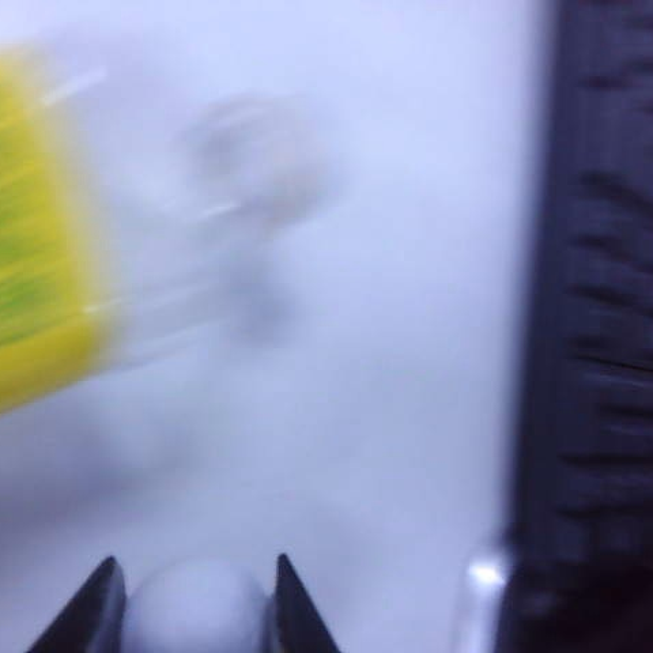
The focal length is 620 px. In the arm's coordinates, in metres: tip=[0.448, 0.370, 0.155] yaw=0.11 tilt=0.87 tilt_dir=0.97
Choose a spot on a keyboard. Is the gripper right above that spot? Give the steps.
Keyboard: pixel (612, 342)
Where the gripper would land: (54, 489)
Error right in the picture ≈ 0.199 m
Error up in the picture ≈ 0.042 m
Picture right, in the arm's axes = (cos(yaw), sin(yaw)) = (cos(0.11), sin(0.11)) = (0.994, 0.110)
Picture up, in the arm's axes = (-sin(yaw), cos(yaw)) = (-0.110, 0.994)
Move = error right × picture right + error up × picture up = 0.199 × (0.994, 0.110) + 0.042 × (-0.110, 0.994) = (0.193, 0.064) m
Target = tip + move = (0.448, 0.370) + (0.193, 0.064) = (0.641, 0.434) m
Distance to move = √(0.193² + 0.064²) = 0.203 m
Lined up (within 0.02 m)? 0.203 ≥ 0.02, so no
